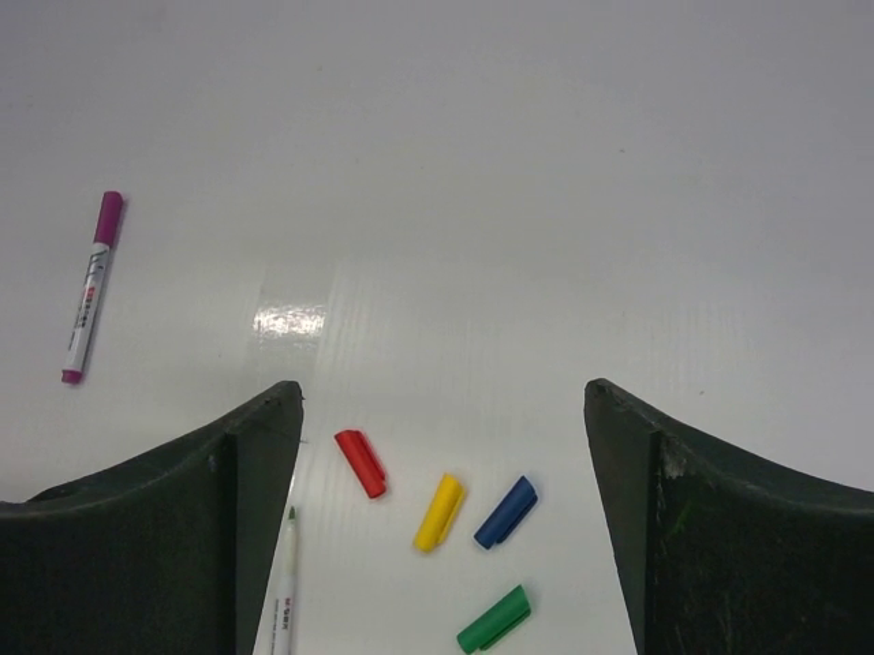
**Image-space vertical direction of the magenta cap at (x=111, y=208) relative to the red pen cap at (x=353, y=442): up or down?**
up

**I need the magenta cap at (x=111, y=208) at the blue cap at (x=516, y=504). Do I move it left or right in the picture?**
right

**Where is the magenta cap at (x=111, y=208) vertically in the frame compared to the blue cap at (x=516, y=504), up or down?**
up

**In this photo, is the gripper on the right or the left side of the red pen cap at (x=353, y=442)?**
right

